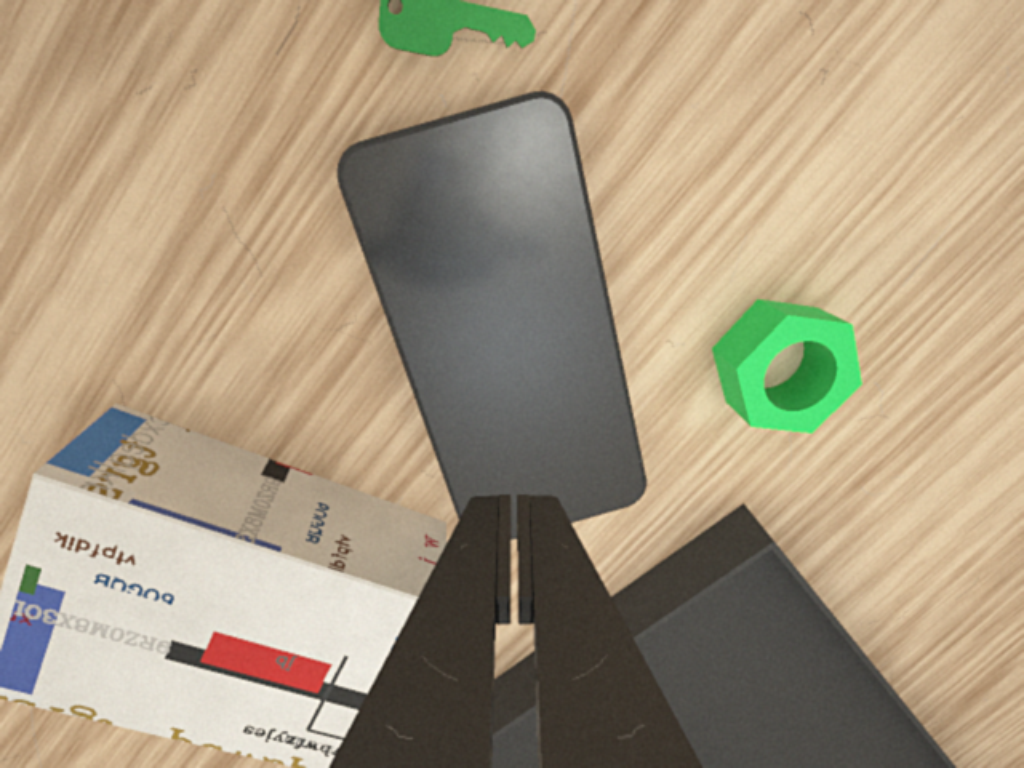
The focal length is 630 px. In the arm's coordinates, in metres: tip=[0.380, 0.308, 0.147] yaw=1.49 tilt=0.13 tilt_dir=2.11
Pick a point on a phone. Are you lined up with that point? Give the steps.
Phone: at (500, 303)
Where the gripper would land: (481, 334)
Error right in the picture: about 0.005 m
Error up in the picture: about 0.010 m
Picture right, in the arm's axes = (cos(yaw), sin(yaw)) = (cos(1.49), sin(1.49)) = (0.081, 0.997)
Picture up, in the arm's axes = (-sin(yaw), cos(yaw)) = (-0.997, 0.081)
Move = error right * picture right + error up * picture up = 0.005 * (0.081, 0.997) + 0.010 * (-0.997, 0.081) = (-0.010, 0.006) m
New position = tip + move = (0.380, 0.308) + (-0.010, 0.006) = (0.370, 0.314) m
Distance to move = sqrt((-0.010)^2 + 0.006^2) = 0.012 m
Lined up (within 0.02 m)? 0.012 < 0.02, so yes
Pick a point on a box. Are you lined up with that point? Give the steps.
Box: at (205, 591)
Where the gripper would land: (481, 334)
Error right in the picture: about -0.083 m
Error up in the picture: about -0.061 m
Picture right, in the arm's axes = (cos(yaw), sin(yaw)) = (cos(1.49), sin(1.49)) = (0.081, 0.997)
Picture up, in the arm's axes = (-sin(yaw), cos(yaw)) = (-0.997, 0.081)
Move = error right * picture right + error up * picture up = -0.083 * (0.081, 0.997) + (-0.061) * (-0.997, 0.081) = (0.054, -0.088) m
New position = tip + move = (0.380, 0.308) + (0.054, -0.088) = (0.434, 0.220) m
Distance to move = sqrt(0.054^2 + (-0.088)^2) = 0.103 m
Lined up (within 0.02 m)? 0.103 >= 0.02, so no
